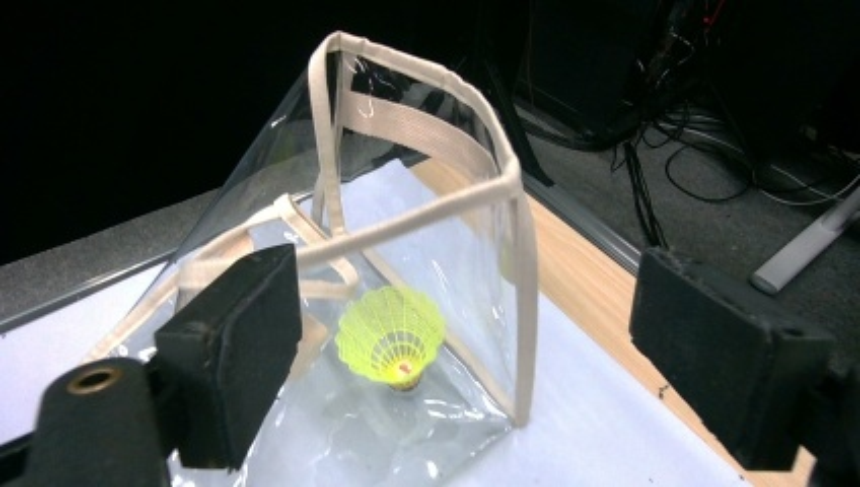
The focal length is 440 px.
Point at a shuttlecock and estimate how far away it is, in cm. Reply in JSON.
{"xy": [392, 337], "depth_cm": 27.2}
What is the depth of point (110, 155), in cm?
103.8
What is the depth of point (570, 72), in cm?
148.5
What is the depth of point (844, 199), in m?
1.279
